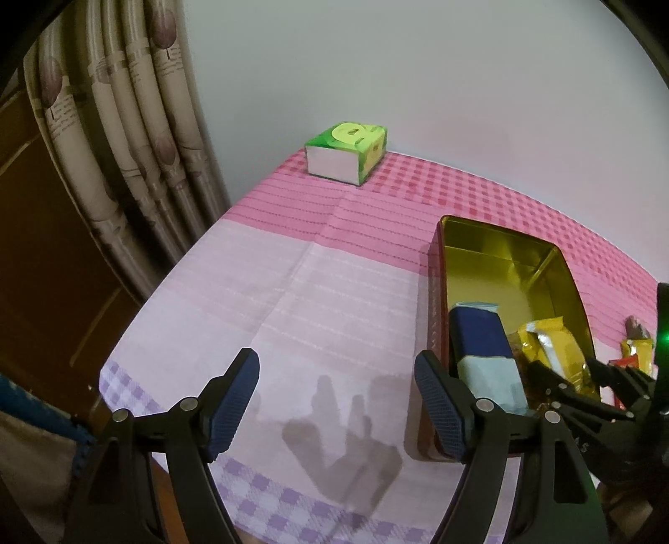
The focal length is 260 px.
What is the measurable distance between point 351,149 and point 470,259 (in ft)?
0.727

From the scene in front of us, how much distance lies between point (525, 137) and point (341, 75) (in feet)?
1.181

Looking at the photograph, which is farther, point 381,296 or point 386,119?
point 386,119

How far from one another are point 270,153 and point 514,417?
68.4cm

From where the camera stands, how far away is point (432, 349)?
194mm

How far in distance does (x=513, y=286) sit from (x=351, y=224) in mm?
218

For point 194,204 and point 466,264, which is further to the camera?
point 194,204

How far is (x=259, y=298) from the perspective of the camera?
253mm

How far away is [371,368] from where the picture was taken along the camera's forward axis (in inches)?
8.21

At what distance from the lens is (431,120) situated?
1.238 feet

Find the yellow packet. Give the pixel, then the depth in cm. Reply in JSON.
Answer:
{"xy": [548, 347], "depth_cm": 15.1}

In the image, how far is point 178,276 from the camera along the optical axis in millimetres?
273

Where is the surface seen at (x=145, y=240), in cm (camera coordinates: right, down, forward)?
(-54.3, -12.0, 58.1)

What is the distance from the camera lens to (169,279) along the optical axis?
270mm

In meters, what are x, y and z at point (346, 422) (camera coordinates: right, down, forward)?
(0.009, 0.109, 0.181)

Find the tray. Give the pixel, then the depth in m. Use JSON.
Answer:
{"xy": [502, 255], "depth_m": 0.273}

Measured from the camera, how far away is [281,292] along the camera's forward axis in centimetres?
25.8

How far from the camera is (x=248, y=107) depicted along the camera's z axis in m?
0.494

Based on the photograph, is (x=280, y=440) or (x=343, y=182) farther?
(x=343, y=182)
